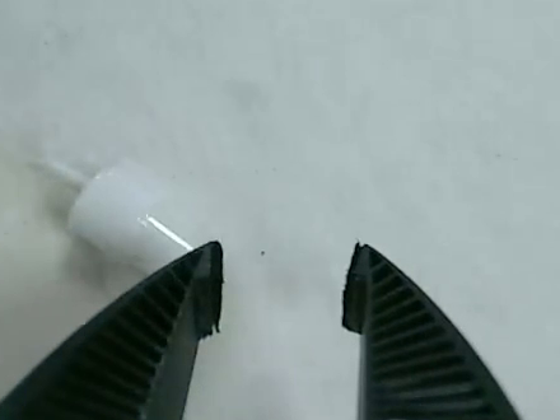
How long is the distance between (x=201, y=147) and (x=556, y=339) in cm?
12.8

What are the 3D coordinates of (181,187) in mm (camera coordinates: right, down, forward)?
(-32, -7, 184)

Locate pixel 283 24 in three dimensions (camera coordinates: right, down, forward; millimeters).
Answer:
(1, -67, 206)

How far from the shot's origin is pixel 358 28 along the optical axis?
0.686 ft

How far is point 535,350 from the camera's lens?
0.592 feet

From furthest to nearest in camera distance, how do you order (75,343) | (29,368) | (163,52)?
(163,52)
(29,368)
(75,343)

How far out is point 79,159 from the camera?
0.182m

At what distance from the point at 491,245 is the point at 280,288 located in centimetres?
7.1

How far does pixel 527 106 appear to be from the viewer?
0.207 metres

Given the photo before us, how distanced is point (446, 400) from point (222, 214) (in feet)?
0.349

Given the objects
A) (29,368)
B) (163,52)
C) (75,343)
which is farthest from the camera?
(163,52)

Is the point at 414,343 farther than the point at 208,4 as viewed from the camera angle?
No

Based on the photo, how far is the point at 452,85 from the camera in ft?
0.676

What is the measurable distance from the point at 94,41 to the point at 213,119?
50mm

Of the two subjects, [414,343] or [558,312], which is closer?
[414,343]

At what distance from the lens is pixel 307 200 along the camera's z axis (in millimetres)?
187

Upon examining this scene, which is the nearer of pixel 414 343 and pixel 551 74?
pixel 414 343

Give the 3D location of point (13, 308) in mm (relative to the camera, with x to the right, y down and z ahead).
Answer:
(-78, 29, 167)

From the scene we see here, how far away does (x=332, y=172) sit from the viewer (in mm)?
191

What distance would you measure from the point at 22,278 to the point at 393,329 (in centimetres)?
11.6

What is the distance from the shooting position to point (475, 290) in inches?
7.26

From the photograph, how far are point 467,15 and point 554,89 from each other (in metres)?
0.041

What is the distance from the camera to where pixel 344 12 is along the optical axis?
0.211 meters
